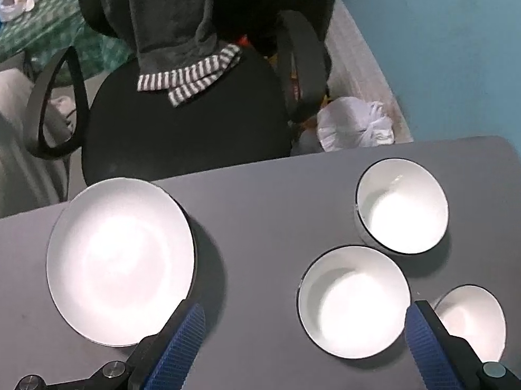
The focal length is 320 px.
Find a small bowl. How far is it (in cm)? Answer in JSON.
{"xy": [399, 201], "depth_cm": 37.5}
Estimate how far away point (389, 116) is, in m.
0.822
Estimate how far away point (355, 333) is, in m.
0.325
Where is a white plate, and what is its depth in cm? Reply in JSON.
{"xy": [121, 253], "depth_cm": 30.9}
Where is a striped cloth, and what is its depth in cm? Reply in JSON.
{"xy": [182, 82], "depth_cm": 63.3}
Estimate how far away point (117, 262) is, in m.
0.307
